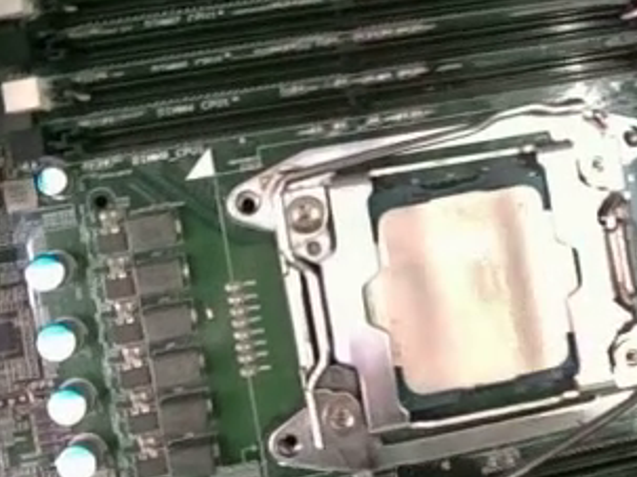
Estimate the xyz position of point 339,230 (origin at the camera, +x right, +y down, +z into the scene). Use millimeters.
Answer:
(5, -2, 188)

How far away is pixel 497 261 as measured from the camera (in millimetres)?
189

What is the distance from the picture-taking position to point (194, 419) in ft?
0.62

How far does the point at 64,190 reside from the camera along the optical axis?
0.19m

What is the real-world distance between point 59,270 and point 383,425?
0.08m

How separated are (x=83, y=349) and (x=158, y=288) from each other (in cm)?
2.3

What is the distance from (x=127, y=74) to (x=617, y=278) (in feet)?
0.40

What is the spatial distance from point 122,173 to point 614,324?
0.12m

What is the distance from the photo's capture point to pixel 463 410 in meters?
0.19

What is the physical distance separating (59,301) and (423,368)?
82mm

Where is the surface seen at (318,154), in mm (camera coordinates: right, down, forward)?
(0, -20, 193)

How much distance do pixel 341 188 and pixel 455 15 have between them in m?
0.05

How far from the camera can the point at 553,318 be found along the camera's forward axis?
190 mm

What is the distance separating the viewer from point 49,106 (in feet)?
0.58

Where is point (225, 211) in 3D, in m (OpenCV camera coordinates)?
(-0.021, -0.006, 0.193)

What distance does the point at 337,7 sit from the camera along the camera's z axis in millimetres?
189

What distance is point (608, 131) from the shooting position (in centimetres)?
19.4

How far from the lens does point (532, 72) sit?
19.4cm
